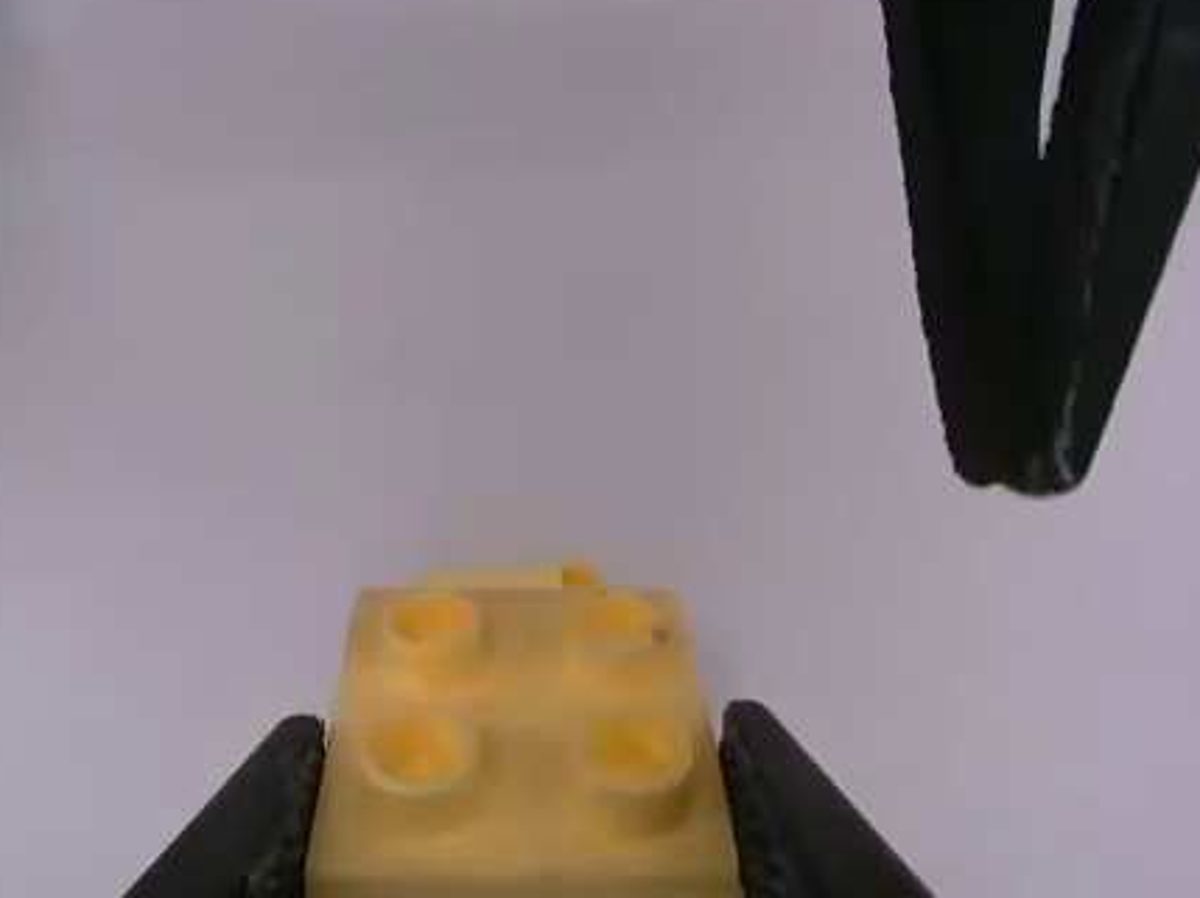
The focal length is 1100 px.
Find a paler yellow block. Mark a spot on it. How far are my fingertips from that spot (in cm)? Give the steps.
Where the fingertips would meet: at (529, 776), depth ≈ 9.5 cm
Paler yellow block: at (521, 857), depth ≈ 7.8 cm
Forward = object depth - fingertip depth = 7.8 - 9.5 = -1.7 cm
Right of the fingertips ≈ -0.1 cm
Down from the fingertips ≈ -0.1 cm
Total distance = √(forward² + right² + down²) = √((-1.7)² + (-0.1)² + (-0.1)²) = 1.7 cm
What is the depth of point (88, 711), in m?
0.290
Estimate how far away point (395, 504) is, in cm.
30.9
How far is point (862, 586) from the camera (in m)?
0.290
